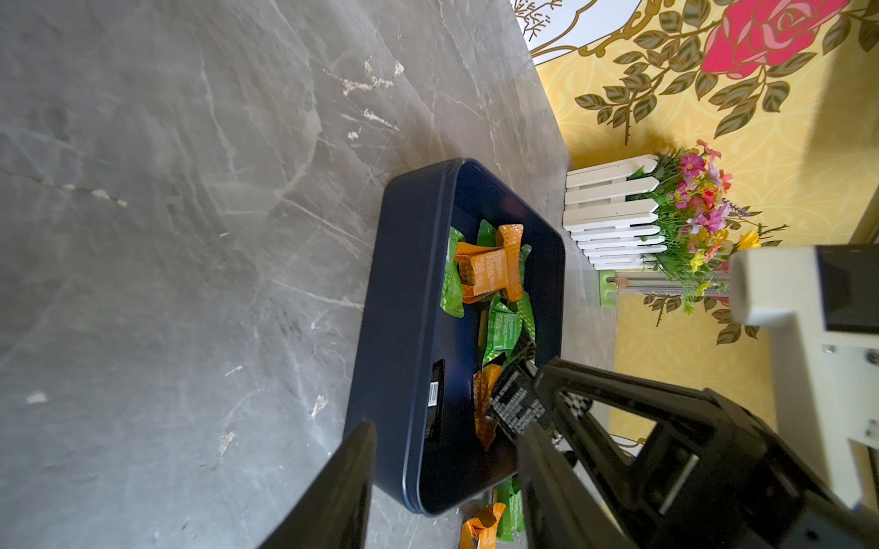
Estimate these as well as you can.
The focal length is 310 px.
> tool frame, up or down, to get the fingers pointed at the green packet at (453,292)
down
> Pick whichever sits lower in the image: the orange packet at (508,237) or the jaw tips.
the jaw tips
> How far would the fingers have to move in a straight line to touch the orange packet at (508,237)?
roughly 0.209 metres
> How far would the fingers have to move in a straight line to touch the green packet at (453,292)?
roughly 0.145 metres
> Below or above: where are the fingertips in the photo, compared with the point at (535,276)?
below
